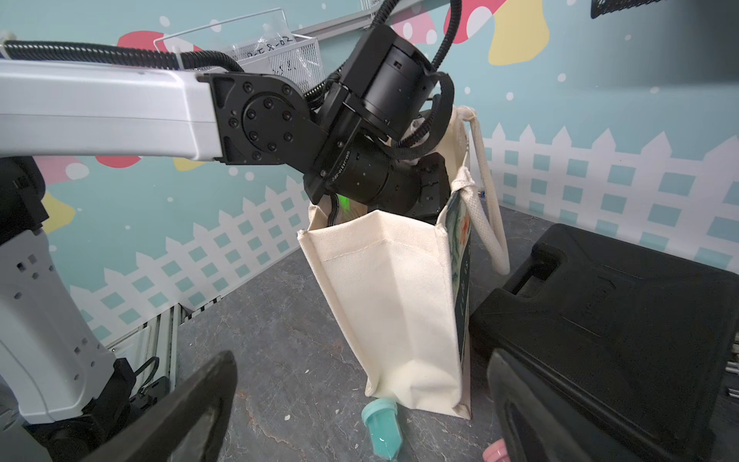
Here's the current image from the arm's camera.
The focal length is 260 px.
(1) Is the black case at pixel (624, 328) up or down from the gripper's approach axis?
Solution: down
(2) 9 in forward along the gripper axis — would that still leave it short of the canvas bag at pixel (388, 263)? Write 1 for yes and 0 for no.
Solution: 0
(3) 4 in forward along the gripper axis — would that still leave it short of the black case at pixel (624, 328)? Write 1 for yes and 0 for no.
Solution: 1
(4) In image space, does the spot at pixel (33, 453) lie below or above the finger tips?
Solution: below
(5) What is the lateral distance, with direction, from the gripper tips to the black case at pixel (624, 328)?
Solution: right 272 mm
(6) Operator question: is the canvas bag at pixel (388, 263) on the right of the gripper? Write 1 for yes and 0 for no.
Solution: 1
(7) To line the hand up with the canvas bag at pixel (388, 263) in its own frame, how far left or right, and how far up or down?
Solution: right 20 mm, down 44 mm
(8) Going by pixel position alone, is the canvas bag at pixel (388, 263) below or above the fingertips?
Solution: above
